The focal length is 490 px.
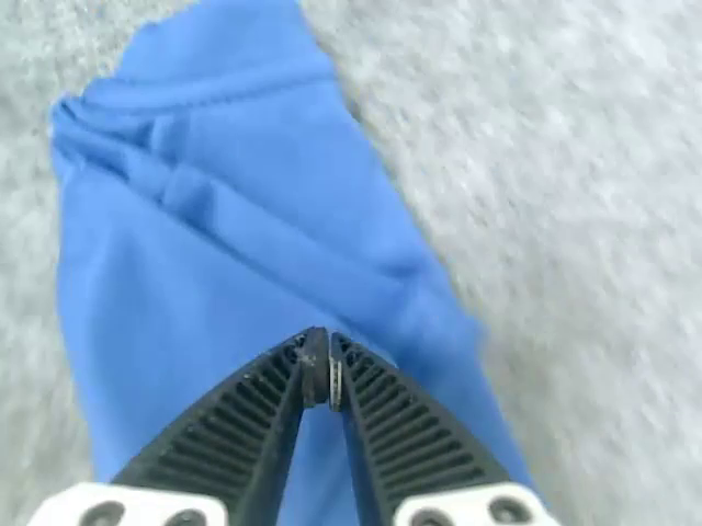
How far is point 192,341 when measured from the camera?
0.481 ft

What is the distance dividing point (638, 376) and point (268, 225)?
0.15m

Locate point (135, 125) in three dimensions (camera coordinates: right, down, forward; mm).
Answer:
(-67, -41, 146)

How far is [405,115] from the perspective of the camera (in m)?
0.17

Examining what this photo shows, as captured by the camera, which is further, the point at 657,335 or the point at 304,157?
the point at 657,335

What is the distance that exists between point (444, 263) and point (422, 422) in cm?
8.5

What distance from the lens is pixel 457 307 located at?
0.553 feet

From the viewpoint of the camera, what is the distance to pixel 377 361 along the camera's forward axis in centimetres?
11.6

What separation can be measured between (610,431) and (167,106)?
0.621ft

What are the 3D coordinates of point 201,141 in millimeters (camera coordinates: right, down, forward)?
(-49, -37, 150)

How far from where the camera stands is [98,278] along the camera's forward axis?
140 mm

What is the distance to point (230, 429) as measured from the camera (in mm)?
91

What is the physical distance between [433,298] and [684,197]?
11.6 centimetres

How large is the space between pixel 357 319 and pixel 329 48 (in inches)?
3.59

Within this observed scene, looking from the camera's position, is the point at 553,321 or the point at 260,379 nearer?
the point at 260,379

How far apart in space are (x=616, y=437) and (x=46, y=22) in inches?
9.38

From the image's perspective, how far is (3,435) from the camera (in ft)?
0.47

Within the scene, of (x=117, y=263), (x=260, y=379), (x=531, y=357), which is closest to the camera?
(x=260, y=379)

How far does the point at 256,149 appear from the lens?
0.15m

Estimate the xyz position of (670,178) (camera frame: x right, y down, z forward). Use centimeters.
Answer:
(12.1, -3.4, 19.4)

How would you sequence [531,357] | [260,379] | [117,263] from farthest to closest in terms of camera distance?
[531,357]
[117,263]
[260,379]

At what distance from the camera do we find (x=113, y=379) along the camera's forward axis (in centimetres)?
14.0
